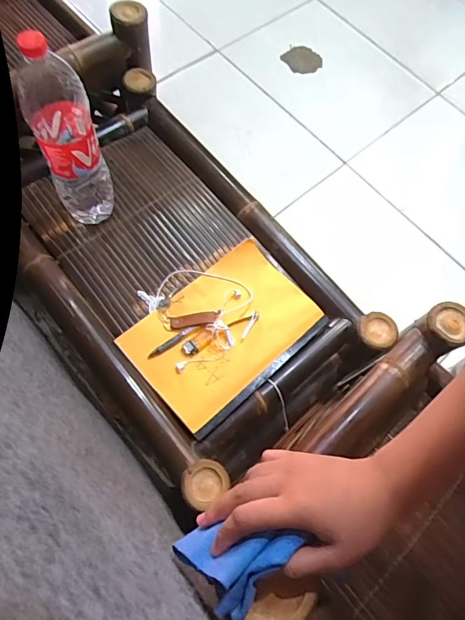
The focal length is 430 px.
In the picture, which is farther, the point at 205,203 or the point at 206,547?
the point at 205,203

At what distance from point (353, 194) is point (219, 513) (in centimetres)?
110.8

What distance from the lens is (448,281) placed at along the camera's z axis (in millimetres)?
1237

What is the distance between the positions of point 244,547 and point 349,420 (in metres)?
0.33

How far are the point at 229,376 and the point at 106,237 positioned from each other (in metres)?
0.33

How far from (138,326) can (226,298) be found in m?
0.15

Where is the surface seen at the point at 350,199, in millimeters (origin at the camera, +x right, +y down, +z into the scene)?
(345, -322, 1256)

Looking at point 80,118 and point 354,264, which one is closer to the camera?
point 80,118

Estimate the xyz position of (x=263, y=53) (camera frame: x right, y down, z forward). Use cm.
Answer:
(11.0, -92.4, 155.2)

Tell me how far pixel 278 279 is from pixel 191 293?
0.504 ft

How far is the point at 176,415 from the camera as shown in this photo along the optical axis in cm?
65.7

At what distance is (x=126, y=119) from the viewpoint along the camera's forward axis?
828 mm

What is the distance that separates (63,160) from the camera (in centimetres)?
61.0

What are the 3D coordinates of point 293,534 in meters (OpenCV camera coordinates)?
(0.043, 0.160, 0.308)

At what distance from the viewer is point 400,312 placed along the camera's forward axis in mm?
1270

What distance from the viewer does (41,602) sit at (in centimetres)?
12.3

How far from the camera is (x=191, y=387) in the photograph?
0.67 metres

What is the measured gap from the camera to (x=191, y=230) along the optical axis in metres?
0.79

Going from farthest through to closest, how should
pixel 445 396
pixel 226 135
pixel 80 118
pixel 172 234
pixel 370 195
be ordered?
pixel 226 135 → pixel 370 195 → pixel 172 234 → pixel 80 118 → pixel 445 396

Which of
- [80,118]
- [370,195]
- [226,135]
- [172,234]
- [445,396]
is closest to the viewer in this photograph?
[445,396]

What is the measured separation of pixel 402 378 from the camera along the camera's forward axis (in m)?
0.63

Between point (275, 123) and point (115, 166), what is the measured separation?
72.0cm

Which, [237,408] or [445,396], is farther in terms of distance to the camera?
[237,408]
